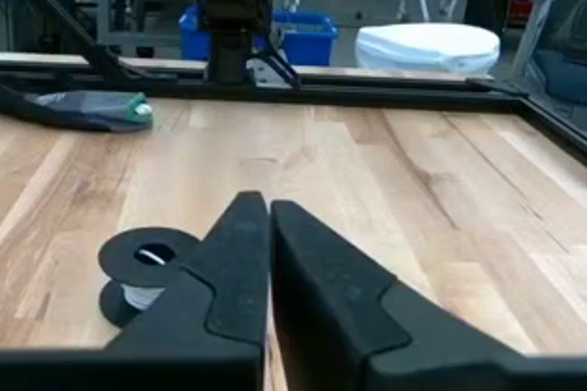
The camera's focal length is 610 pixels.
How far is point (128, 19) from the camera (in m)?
3.138
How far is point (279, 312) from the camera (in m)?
0.091
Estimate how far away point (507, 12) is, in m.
4.323
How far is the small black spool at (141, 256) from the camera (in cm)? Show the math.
True size ≈ 6.2 cm
Endpoints: (102, 309), (163, 228)
Size in pixels = √((163 − 102)² + (309 − 228)²) = 101 px
Distance = focal length × true size ÷ size in pixels = 610 × 6.2 ÷ 101 = 37.4 cm
